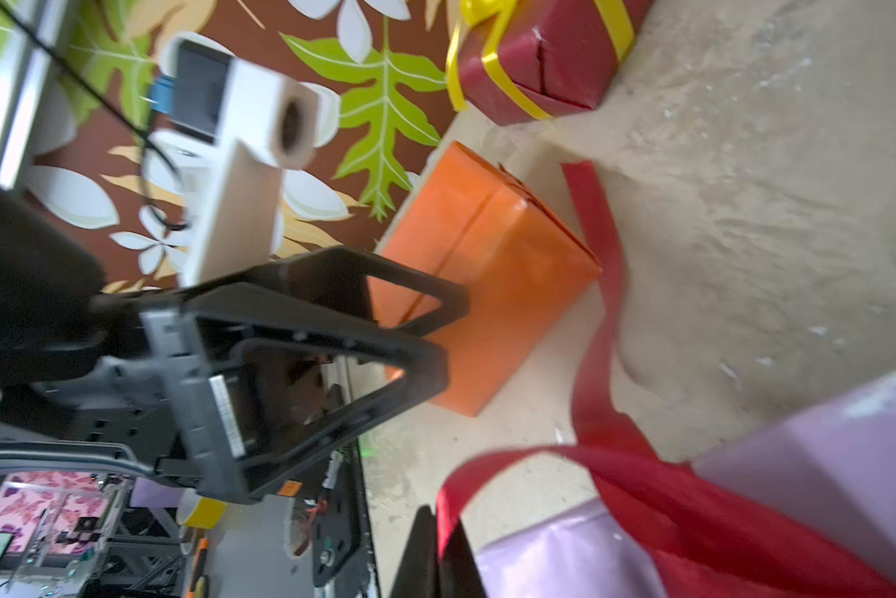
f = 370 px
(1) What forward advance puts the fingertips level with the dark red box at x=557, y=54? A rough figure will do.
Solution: 24 centimeters
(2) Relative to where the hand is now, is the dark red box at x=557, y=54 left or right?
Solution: Right
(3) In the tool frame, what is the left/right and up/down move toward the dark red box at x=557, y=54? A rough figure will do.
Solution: Right: 8 centimeters and up: 12 centimeters
